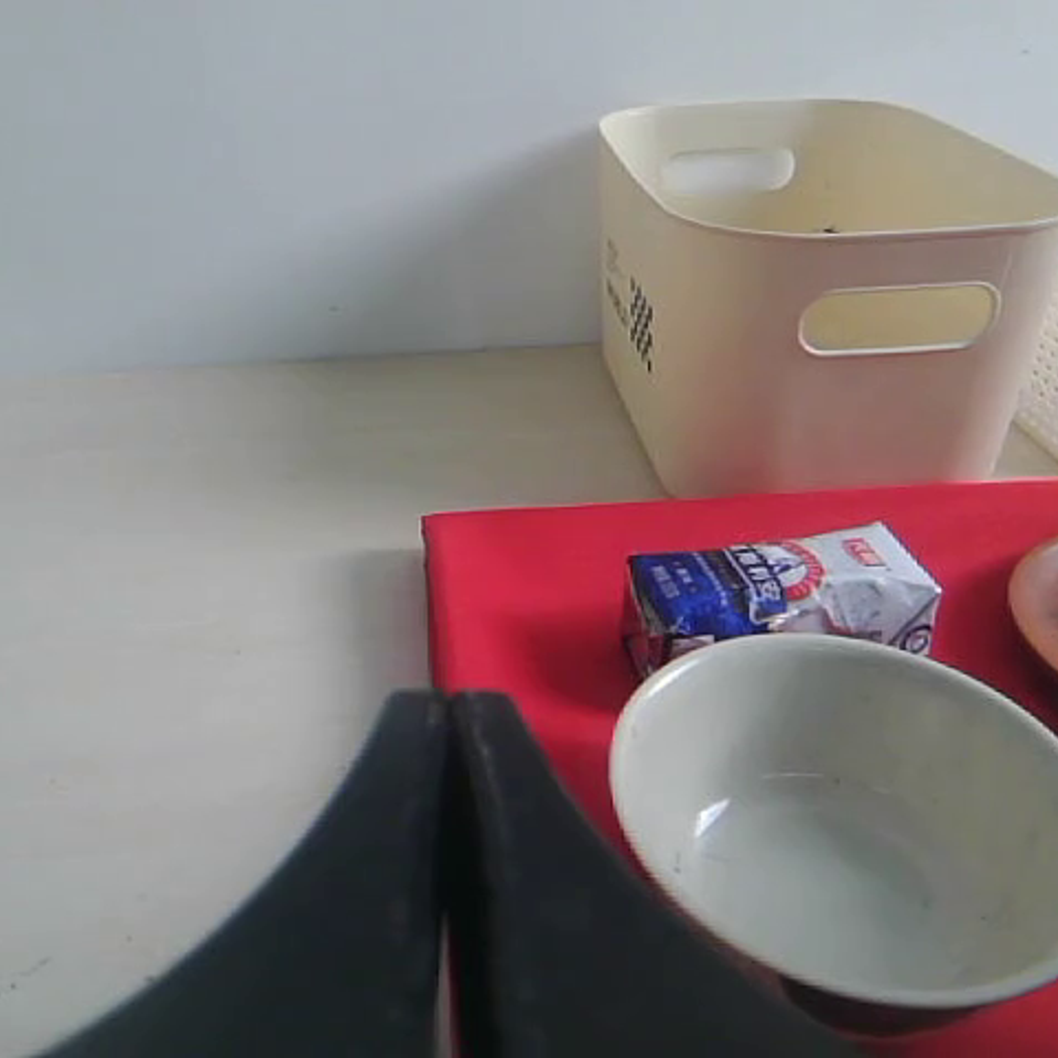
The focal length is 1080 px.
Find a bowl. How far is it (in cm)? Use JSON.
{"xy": [860, 818], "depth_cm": 32.6}
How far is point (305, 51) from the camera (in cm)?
58.6
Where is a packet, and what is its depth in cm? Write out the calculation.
Location: (783, 591)
Endpoints: (624, 611), (938, 585)
Span in the image = √((938 - 624)² + (611 - 585)²) = 315 px
Actual span ≈ 10.2 cm
Depth = focal length · actual span / span in the image = 1080 · 10.2 / 315 = 35.0 cm
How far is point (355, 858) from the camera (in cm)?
8.1
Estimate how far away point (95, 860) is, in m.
0.345
